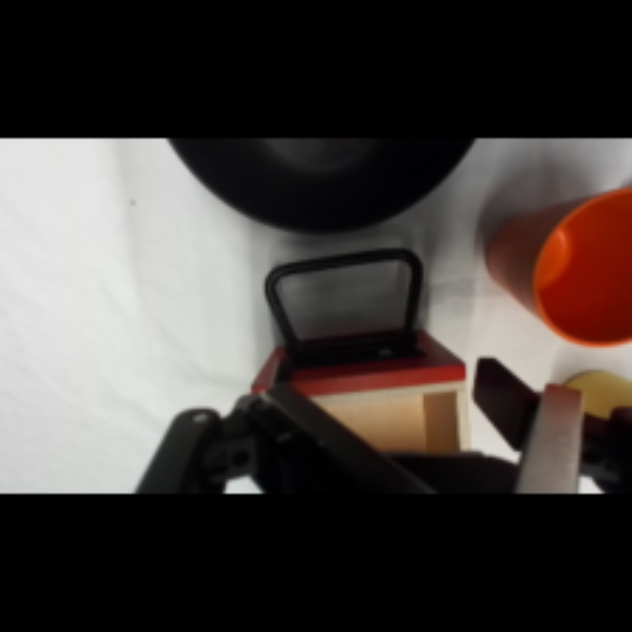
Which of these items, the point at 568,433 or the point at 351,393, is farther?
the point at 351,393

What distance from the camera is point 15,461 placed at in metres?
0.316

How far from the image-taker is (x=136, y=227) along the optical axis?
250mm

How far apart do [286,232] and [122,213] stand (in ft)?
0.392

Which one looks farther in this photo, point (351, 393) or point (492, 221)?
point (492, 221)

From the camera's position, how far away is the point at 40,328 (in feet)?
0.906

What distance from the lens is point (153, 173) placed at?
0.784 ft

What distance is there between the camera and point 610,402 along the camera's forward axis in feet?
0.760

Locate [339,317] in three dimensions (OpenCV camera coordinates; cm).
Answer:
(1.8, -0.2, 26.4)

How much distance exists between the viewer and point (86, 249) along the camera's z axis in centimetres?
25.6

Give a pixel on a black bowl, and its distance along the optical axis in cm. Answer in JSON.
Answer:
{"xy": [325, 176], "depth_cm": 23.3}

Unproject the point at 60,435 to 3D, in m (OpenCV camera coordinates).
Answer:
(-0.230, 0.104, 0.306)

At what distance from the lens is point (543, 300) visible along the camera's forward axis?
23.7cm

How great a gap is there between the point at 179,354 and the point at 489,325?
247 mm

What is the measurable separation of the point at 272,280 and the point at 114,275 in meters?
0.122

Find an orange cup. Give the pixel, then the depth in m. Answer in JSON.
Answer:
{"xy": [585, 269], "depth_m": 0.231}

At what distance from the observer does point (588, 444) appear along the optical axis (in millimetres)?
101

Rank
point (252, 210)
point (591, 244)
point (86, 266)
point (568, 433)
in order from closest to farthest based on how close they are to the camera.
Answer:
1. point (568, 433)
2. point (252, 210)
3. point (591, 244)
4. point (86, 266)

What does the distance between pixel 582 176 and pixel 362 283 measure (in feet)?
0.539
